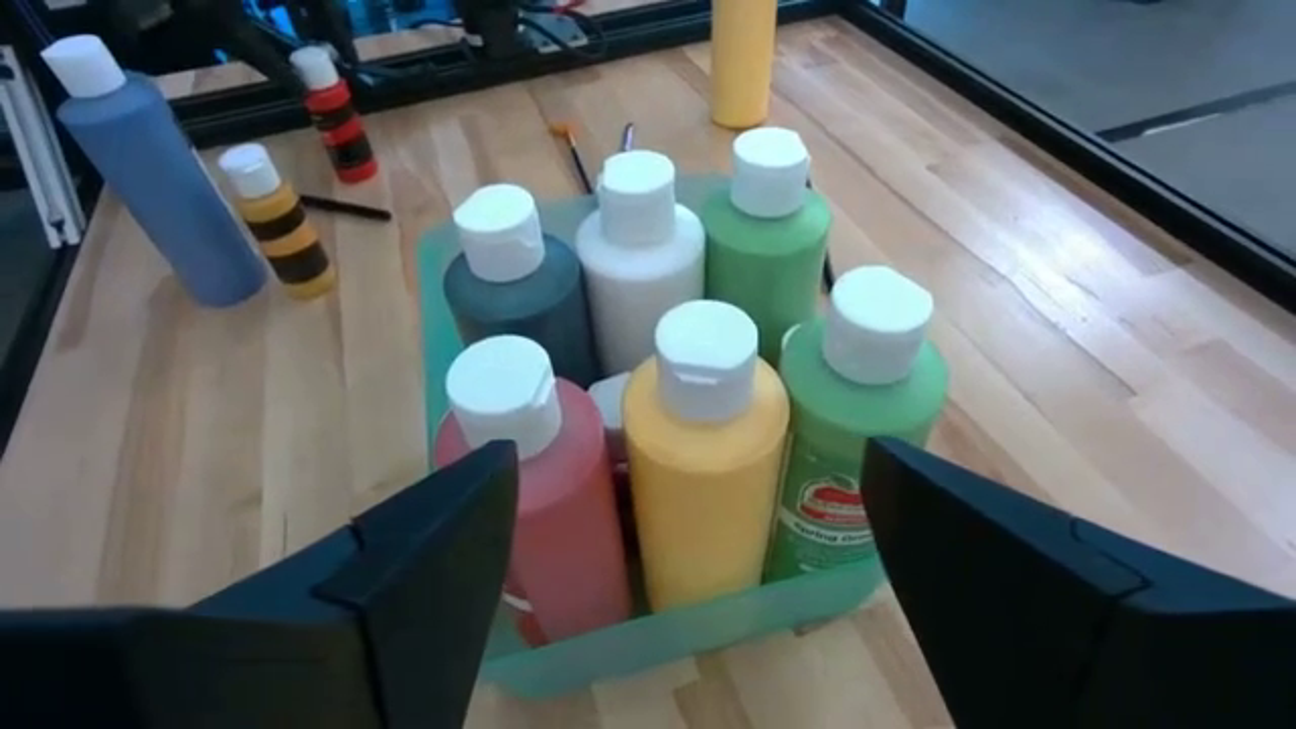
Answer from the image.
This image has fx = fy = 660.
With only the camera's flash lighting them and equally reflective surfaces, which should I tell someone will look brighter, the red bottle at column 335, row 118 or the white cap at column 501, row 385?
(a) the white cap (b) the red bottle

a

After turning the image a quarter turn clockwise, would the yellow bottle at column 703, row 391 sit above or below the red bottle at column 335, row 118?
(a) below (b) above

a

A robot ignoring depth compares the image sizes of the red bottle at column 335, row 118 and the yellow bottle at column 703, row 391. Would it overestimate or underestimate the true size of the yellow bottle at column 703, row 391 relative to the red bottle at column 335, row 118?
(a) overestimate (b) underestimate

a

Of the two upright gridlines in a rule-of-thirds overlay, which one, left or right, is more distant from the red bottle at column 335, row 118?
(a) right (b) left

a

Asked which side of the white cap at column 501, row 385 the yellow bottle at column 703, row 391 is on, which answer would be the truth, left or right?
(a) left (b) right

b

